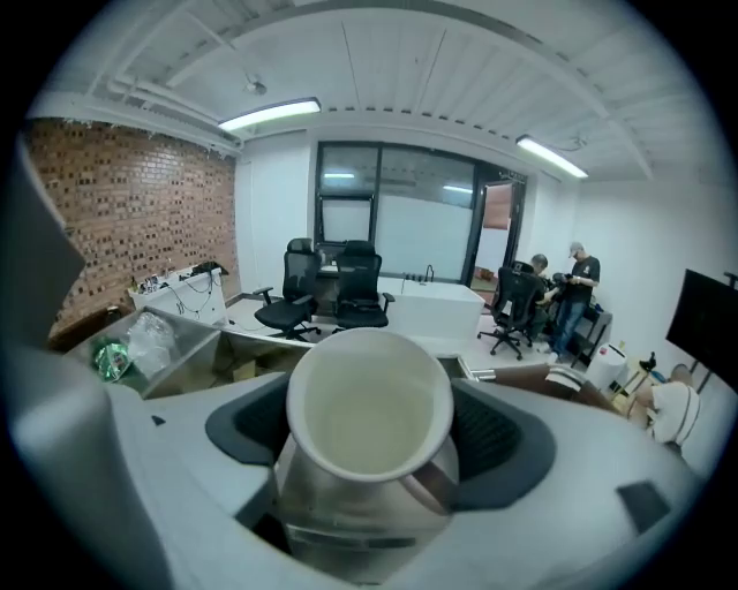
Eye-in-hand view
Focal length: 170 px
Distance of point (318,152) from camera < 6 metres?
[A] Yes
[B] No
A
depth of point (496,152)
[A] 1.79 metres
[B] 1.21 metres
A
Give the depth of point (471,216) relative to the camera.
[A] 16.62 metres
[B] 2.47 metres
[C] 8.80 metres
[D] 4.66 metres
B
What is the distance between the camera and point (301,236)?
[A] 2.43 metres
[B] 1.02 metres
[C] 1.57 metres
A
camera to point (506,182) distance pls
[A] 2.20 metres
[B] 1.54 metres
A
Is point (511,196) less than 1.2 metres out from the lens?
[A] No
[B] Yes
A
What's the straight distance from point (496,152) over to point (301,236)?
[A] 1.78 metres
[B] 3.20 metres
B
